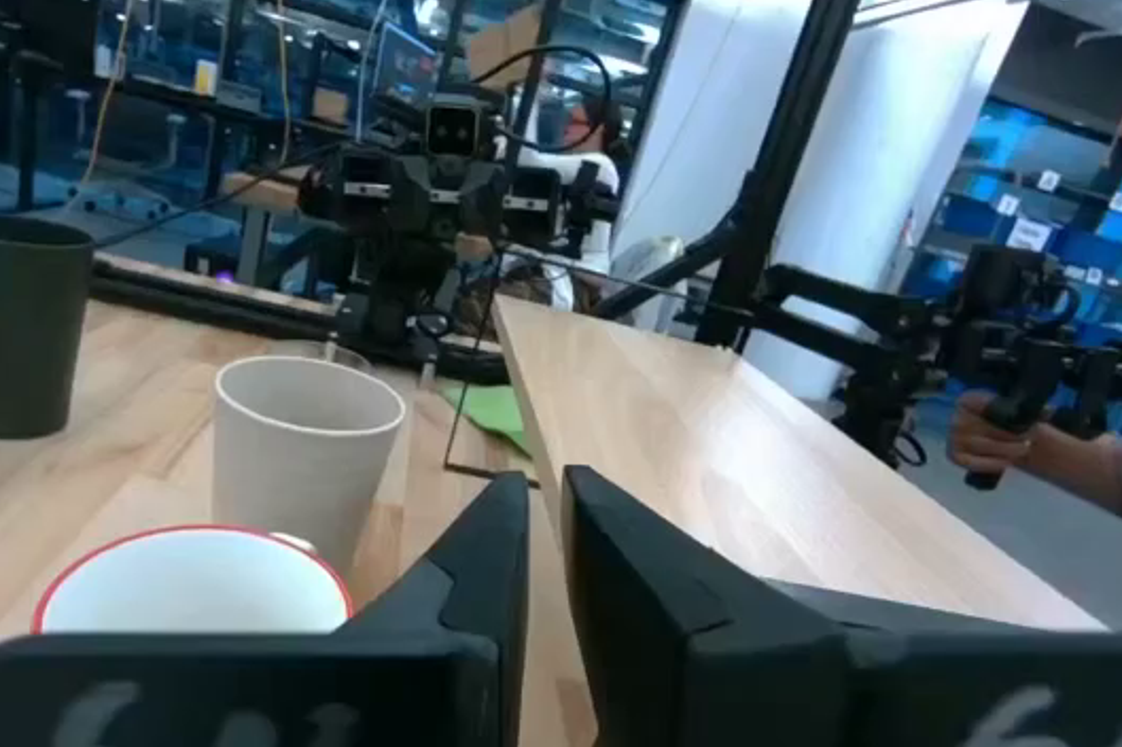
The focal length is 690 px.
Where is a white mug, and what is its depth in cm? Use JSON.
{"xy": [189, 580], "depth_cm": 20.3}
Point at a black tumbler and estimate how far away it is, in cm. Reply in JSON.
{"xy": [20, 257], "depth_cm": 39.8}
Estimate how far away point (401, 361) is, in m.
0.733
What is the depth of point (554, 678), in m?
0.346
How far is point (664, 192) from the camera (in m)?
4.321
